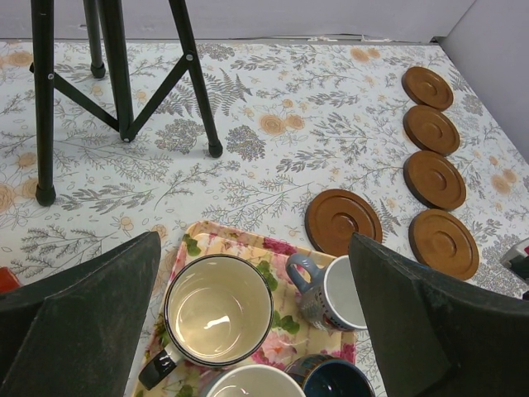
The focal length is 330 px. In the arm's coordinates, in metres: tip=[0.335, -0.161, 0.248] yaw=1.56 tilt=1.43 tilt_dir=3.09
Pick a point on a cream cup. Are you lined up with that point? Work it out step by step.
Cream cup: at (217, 305)
Where the gripper would land, going straight down: (197, 325)
Error right in the image ≈ 0.020 m
Error up in the image ≈ 0.020 m
Image right, in the arm's axes = (cos(yaw), sin(yaw)) = (cos(1.56), sin(1.56)) = (0.011, 1.000)
Image up, in the arm's axes = (-sin(yaw), cos(yaw)) = (-1.000, 0.011)
Move = error right × image right + error up × image up = 0.020 × (0.011, 1.000) + 0.020 × (-1.000, 0.011) = (-0.020, 0.020) m
New position = tip + move = (0.335, -0.161) + (-0.020, 0.020) = (0.315, -0.141) m
Length of the move = √((-0.020)² + 0.020²) = 0.028 m
Lined up (within 0.02 m)? 0.028 ≥ 0.02, so no
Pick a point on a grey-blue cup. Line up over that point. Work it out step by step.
Grey-blue cup: at (329, 305)
Where the gripper would land, going straight down: (197, 325)
Error right in the image ≈ 0.106 m
Error up in the image ≈ 0.008 m
Image right, in the arm's axes = (cos(yaw), sin(yaw)) = (cos(1.56), sin(1.56)) = (0.011, 1.000)
Image up, in the arm's axes = (-sin(yaw), cos(yaw)) = (-1.000, 0.011)
Move = error right × image right + error up × image up = 0.106 × (0.011, 1.000) + 0.008 × (-1.000, 0.011) = (-0.007, 0.106) m
New position = tip + move = (0.335, -0.161) + (-0.007, 0.106) = (0.328, -0.055) m
Length of the move = √((-0.007)² + 0.106²) = 0.106 m
Already lined up (within 0.02 m)? 0.106 ≥ 0.02, so no
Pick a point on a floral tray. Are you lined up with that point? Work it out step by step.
Floral tray: at (293, 339)
Where the gripper would land, going straight down: (197, 325)
Error right in the image ≈ 0.105 m
Error up in the image ≈ -0.008 m
Image right, in the arm's axes = (cos(yaw), sin(yaw)) = (cos(1.56), sin(1.56)) = (0.011, 1.000)
Image up, in the arm's axes = (-sin(yaw), cos(yaw)) = (-1.000, 0.011)
Move = error right × image right + error up × image up = 0.105 × (0.011, 1.000) + (-0.008) × (-1.000, 0.011) = (0.009, 0.105) m
New position = tip + move = (0.335, -0.161) + (0.009, 0.105) = (0.344, -0.056) m
Length of the move = √(0.009² + 0.105²) = 0.105 m
Lined up (within 0.02 m)? 0.105 ≥ 0.02, so no
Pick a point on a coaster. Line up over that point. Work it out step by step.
Coaster: at (336, 214)
Where the gripper would land, going straight down: (197, 325)
Error right in the image ≈ 0.173 m
Error up in the image ≈ 0.152 m
Image right, in the arm's axes = (cos(yaw), sin(yaw)) = (cos(1.56), sin(1.56)) = (0.011, 1.000)
Image up, in the arm's axes = (-sin(yaw), cos(yaw)) = (-1.000, 0.011)
Move = error right × image right + error up × image up = 0.173 × (0.011, 1.000) + 0.152 × (-1.000, 0.011) = (-0.150, 0.175) m
New position = tip + move = (0.335, -0.161) + (-0.150, 0.175) = (0.185, 0.014) m
Length of the move = √((-0.150)² + 0.175²) = 0.230 m
Already lined up (within 0.02 m)? 0.230 ≥ 0.02, so no
